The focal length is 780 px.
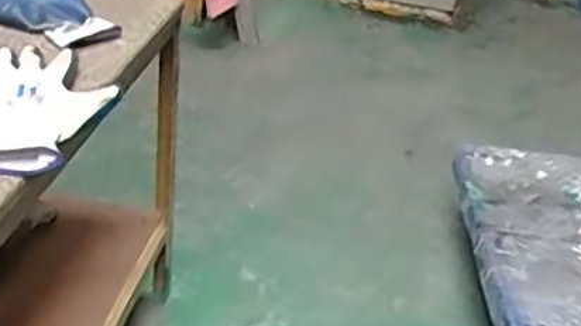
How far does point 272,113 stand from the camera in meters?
1.98

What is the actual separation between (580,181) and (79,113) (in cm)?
104.6

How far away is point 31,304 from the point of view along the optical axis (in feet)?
3.35

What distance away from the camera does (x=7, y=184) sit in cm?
61.7

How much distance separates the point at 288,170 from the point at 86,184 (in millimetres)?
431

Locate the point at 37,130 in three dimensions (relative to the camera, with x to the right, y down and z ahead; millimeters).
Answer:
(-228, -29, 699)

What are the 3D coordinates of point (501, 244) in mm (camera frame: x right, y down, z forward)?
(340, 132, 1280)

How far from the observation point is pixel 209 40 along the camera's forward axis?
2236 mm

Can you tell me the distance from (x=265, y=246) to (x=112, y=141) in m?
0.46

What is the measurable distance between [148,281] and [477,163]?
64.7 centimetres

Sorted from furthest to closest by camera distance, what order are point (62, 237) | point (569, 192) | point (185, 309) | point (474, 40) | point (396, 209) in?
1. point (474, 40)
2. point (396, 209)
3. point (569, 192)
4. point (185, 309)
5. point (62, 237)

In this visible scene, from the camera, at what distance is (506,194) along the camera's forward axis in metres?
1.41

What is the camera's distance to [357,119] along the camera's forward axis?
1.94 meters

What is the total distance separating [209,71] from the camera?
6.801 ft

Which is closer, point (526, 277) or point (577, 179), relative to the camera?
point (526, 277)

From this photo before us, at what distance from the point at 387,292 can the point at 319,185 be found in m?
0.35

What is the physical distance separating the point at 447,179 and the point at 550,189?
0.24 meters

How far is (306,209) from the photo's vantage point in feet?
5.21

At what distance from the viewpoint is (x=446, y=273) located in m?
1.46

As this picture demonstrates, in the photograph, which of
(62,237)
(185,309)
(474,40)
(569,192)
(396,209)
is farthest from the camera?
(474,40)

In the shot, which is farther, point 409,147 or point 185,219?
point 409,147

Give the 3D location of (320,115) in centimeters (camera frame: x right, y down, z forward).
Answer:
(7.6, -12.0, 196.4)

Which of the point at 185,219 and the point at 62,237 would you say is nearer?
the point at 62,237
